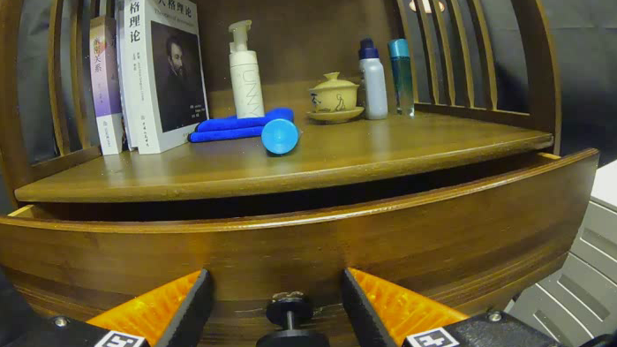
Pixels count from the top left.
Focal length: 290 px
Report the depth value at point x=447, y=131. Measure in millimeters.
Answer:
284mm
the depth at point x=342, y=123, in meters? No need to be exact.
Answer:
0.42m
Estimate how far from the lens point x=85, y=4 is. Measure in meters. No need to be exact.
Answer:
0.26m
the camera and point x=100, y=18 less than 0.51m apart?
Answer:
Yes
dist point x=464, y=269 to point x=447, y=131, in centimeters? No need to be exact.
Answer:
18cm
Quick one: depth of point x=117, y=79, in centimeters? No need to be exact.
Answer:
33cm
